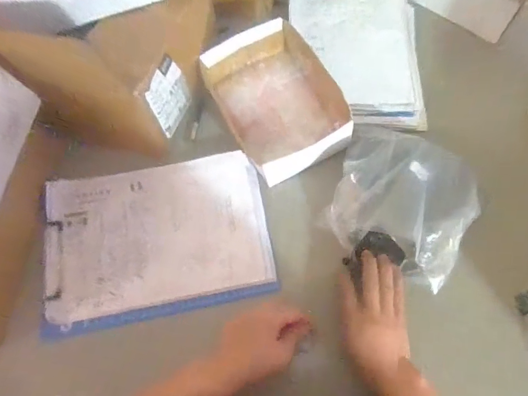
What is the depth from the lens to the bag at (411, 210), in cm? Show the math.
Opposite edges: (346, 149), (478, 215)
True size across the line of sight: about 21.0 cm
Apparent size = sqrt((478 - 346)^2 + (215 - 149)^2) = 148 px
Focal length: about 380 px
Distance = focal length * true size / apparent size = 380 * 21.0 / 148 = 53.9 cm
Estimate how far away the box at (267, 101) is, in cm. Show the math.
Opposite edges: (241, 32), (315, 163)
True size across the line of sight: about 23.7 cm
Apparent size = sqrt((315 - 241)^2 + (163 - 32)^2) = 150 px
Distance = focal length * true size / apparent size = 380 * 23.7 / 150 = 60.0 cm
